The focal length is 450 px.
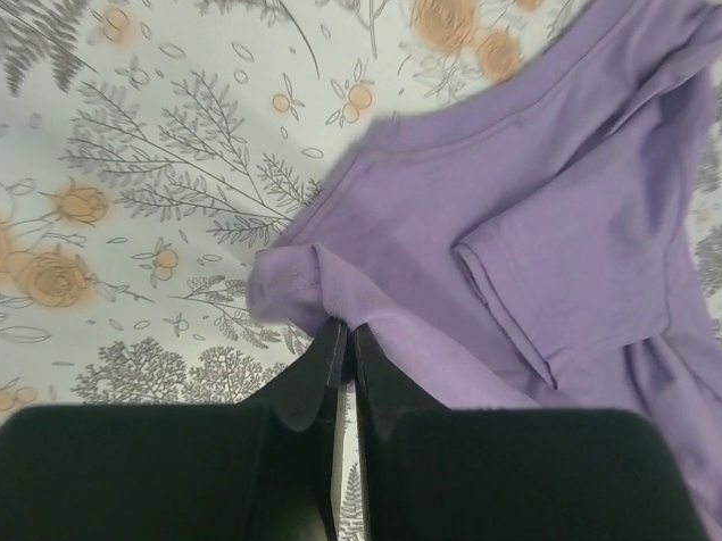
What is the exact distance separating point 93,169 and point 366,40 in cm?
14.9

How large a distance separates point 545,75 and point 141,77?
22.2cm

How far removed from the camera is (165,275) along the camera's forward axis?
225 mm

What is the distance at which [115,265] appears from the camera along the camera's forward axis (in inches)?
8.49

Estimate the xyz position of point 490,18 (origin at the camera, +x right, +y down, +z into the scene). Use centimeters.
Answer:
(7.3, -14.1, 25.1)

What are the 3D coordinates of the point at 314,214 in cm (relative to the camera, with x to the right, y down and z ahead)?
(-2.5, -3.0, 24.2)

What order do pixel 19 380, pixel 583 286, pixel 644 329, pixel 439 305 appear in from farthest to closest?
pixel 644 329, pixel 583 286, pixel 439 305, pixel 19 380

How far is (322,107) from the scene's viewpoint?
231 millimetres

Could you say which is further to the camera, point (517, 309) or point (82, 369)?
point (517, 309)

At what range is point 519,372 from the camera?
31.0cm

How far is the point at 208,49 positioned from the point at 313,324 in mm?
141

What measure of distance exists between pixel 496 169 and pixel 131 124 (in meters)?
0.201

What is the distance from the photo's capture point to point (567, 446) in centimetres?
3.2

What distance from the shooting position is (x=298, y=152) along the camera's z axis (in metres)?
0.233

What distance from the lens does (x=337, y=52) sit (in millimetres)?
227

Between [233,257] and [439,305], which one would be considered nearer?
[233,257]

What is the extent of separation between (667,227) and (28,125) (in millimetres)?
371

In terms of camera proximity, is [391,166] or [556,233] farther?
[556,233]

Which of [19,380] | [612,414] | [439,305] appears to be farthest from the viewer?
[439,305]

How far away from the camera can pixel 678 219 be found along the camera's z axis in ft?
0.993

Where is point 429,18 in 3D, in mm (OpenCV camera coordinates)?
(36, -135, 239)

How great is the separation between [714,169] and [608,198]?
119mm

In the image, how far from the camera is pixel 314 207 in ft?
0.792
